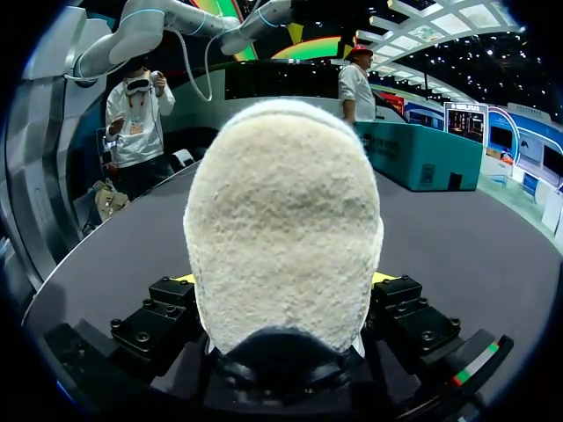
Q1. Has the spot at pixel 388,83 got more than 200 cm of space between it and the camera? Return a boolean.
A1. true

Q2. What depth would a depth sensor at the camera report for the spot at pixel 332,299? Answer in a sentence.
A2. The depth at the spot at pixel 332,299 is 4.7 cm.

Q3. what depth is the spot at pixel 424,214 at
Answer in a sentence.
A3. The distance between the lens and the spot at pixel 424,214 is 23.7 cm.

